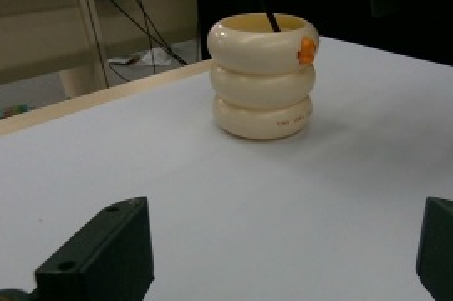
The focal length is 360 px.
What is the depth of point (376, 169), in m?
0.323
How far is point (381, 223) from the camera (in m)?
0.266
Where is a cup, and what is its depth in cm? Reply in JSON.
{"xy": [261, 74], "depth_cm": 31.3}
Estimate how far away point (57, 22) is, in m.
1.452
